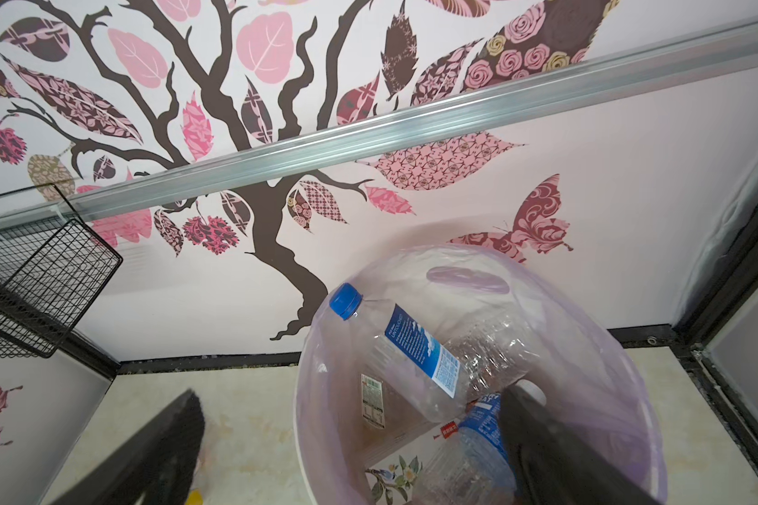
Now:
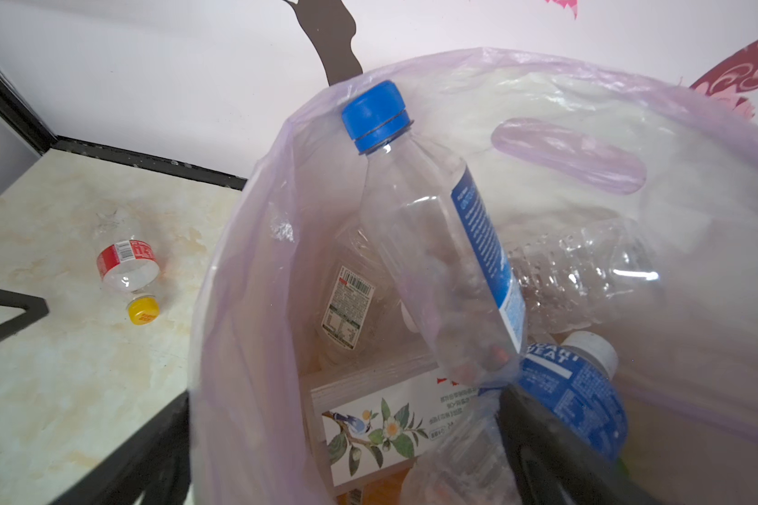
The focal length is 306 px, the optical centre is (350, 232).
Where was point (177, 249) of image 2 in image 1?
[210, 437]
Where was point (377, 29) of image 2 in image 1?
[307, 251]
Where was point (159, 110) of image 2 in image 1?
[187, 328]
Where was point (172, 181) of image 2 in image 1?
[203, 375]
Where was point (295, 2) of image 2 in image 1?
[254, 252]
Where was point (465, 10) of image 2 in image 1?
[352, 229]
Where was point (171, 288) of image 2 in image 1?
[210, 474]
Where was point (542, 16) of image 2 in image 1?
[397, 219]
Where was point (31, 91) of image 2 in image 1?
[102, 340]
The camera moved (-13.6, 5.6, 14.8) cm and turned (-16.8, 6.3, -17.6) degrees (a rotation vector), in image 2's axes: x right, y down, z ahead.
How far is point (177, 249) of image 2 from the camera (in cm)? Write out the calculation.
Match in image 1: (210, 437)
Lens distortion: small, but non-square pixels can throw off triangulation
Depth by eye ~ 45.6 cm
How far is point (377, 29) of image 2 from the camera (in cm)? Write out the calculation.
Match in image 1: (307, 251)
Lens distortion: small, but non-square pixels can throw off triangulation
Depth by eye ~ 32.6 cm
